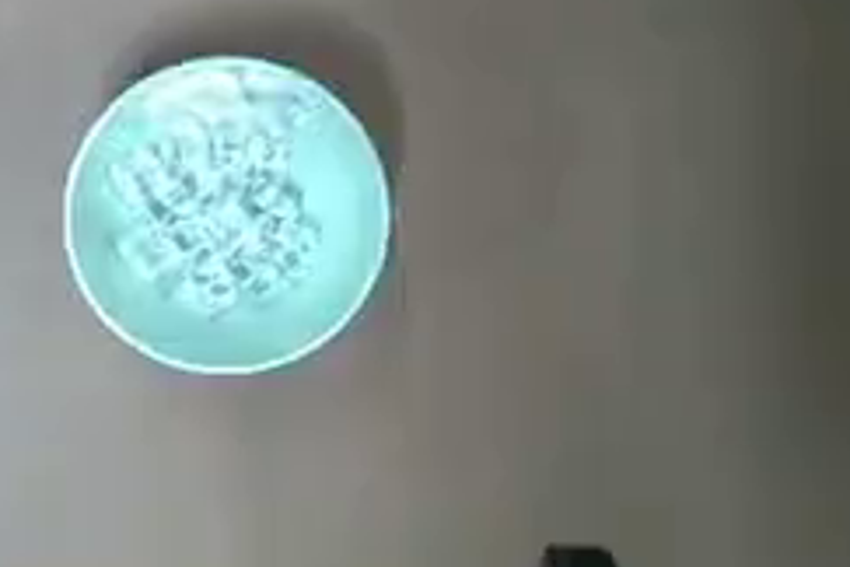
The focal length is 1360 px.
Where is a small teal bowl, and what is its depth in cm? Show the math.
Pixel: (201, 99)
Endpoints: (64, 215), (390, 215)
Span in the image = 390 - 64 = 326 px
Physical span: about 13.8 cm
Depth = focal length * physical span / span in the image = 1360 * 13.8 / 326 = 57.6 cm
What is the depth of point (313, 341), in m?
0.578
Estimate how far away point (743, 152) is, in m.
0.616
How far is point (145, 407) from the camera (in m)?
0.628
